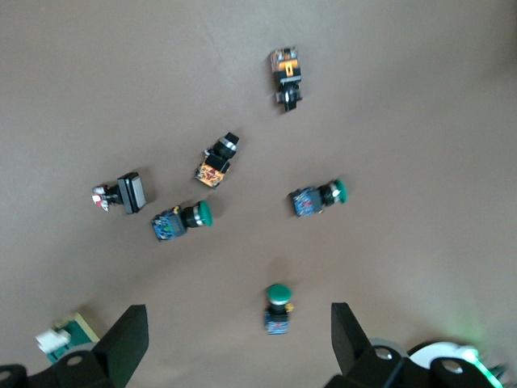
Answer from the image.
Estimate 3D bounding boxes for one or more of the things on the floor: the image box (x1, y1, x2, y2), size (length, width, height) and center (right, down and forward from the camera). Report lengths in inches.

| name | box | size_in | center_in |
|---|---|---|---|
| black and orange toy | [271, 47, 302, 112] | [3.0, 1.3, 1.4] | [1.4, -5.9, 16.2] |
| black and gray toy | [92, 171, 146, 214] | [2.7, 1.9, 1.3] | [-7.3, 0.1, 16.6] |

